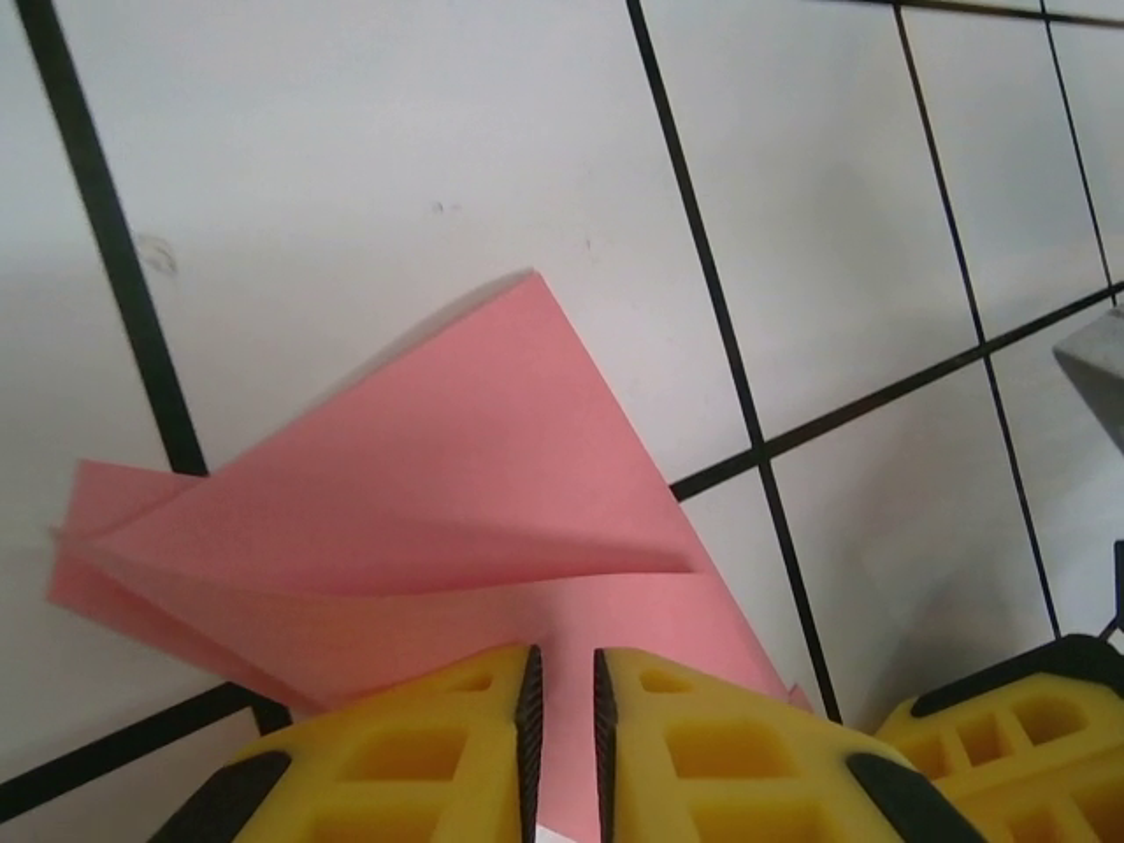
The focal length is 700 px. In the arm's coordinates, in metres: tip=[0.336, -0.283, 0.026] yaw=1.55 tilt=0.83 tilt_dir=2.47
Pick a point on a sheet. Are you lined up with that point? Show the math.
Sheet: at (438, 510)
Spot straight below the gripper: (510, 661)
Error right in the picture ≈ -0.013 m
Error up in the picture ≈ 0.023 m
Picture right, in the arm's axes = (cos(yaw), sin(yaw)) = (cos(1.55), sin(1.55)) = (0.021, 1.000)
Picture up, in the arm's axes = (-sin(yaw), cos(yaw)) = (-1.000, 0.021)
Move = error right * picture right + error up * picture up = -0.013 * (0.021, 1.000) + 0.023 * (-1.000, 0.021) = (-0.023, -0.013) m
New position = tip + move = (0.336, -0.283) + (-0.023, -0.013) = (0.313, -0.296) m
Distance to move = sqrt((-0.023)^2 + (-0.013)^2) = 0.026 m
Lined up (within 0.02 m)? 0.026 >= 0.02, so no
